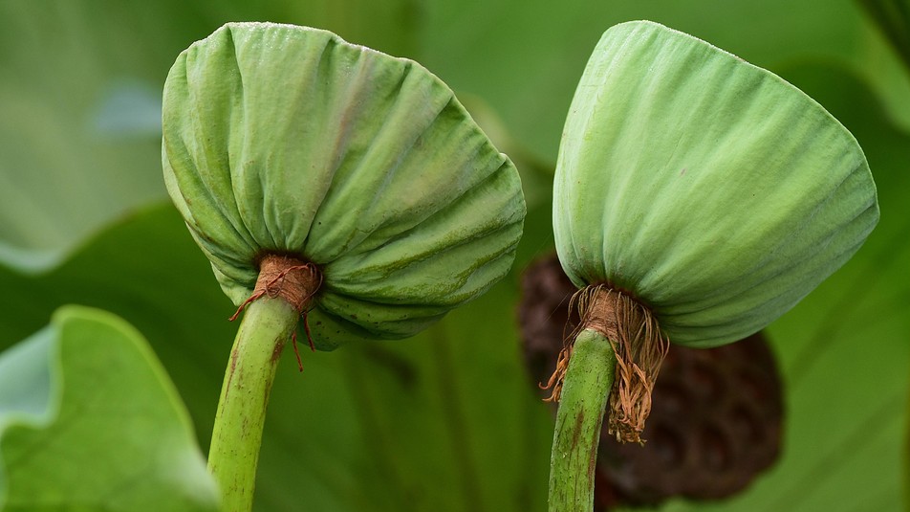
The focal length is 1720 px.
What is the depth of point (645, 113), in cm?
37.6
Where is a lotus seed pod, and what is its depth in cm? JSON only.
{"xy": [335, 178], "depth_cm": 38.2}
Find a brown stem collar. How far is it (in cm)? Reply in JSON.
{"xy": [626, 350], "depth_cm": 38.8}
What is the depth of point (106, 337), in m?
0.360
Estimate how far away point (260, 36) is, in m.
0.378
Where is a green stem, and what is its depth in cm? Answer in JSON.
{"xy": [247, 405], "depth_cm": 37.2}
